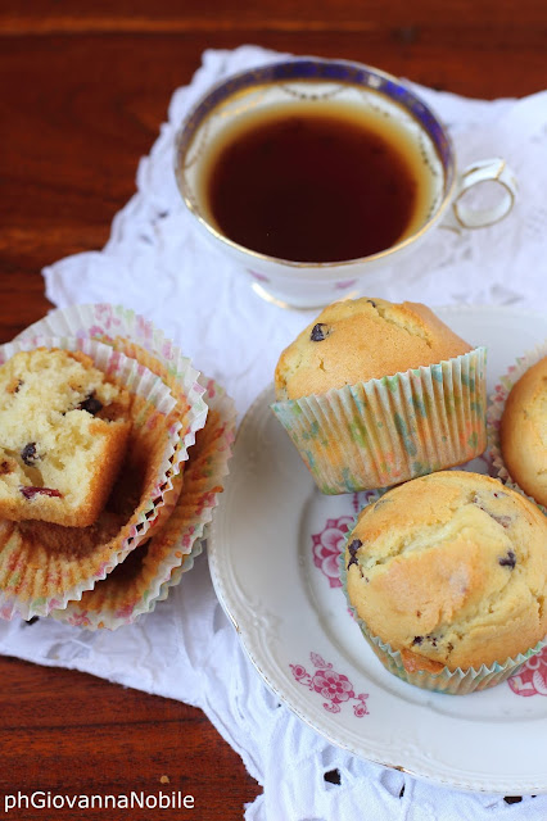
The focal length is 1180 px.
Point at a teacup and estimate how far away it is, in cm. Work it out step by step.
Pixel: (324, 176)
Opposite edges: (175, 163), (514, 191)
Apparent size = √((514 − 175)² + (191 − 163)²) = 340 px
Physical size ≈ 12.1 cm
Distance = focal length × physical size ÷ apparent size = 1180 × 12.1 ÷ 340 = 42.0 cm
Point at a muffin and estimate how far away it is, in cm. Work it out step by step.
Pixel: (380, 395)
Opposite edges: (275, 390), (483, 398)
Apparent size = √((483 − 275)² + (398 − 390)²) = 208 px
Physical size ≈ 6.2 cm
Distance = focal length × physical size ÷ apparent size = 1180 × 6.2 ÷ 208 = 35.2 cm
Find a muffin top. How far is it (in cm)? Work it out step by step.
Pixel: (362, 345)
Opposite edges: (277, 366), (447, 327)
Apparent size = √((447 − 277)² + (366 − 327)²) = 174 px
Physical size ≈ 5.2 cm
Distance = focal length × physical size ÷ apparent size = 1180 × 5.2 ÷ 174 = 35.3 cm
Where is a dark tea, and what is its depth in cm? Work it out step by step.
Pixel: (315, 181)
Opposite edges: (202, 181), (428, 184)
Apparent size = √((428 − 202)² + (184 − 181)²) = 226 px
Physical size ≈ 8.1 cm
Distance = focal length × physical size ÷ apparent size = 1180 × 8.1 ÷ 226 = 42.3 cm
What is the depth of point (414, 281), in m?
0.429
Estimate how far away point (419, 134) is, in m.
0.427
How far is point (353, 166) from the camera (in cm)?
42.8
